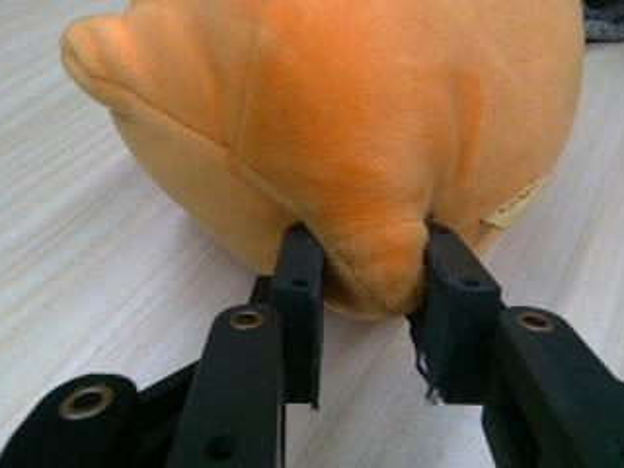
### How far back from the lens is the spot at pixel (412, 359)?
about 14.1 cm

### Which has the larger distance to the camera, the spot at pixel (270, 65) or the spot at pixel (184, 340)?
the spot at pixel (184, 340)

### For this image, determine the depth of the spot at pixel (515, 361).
about 6.1 cm

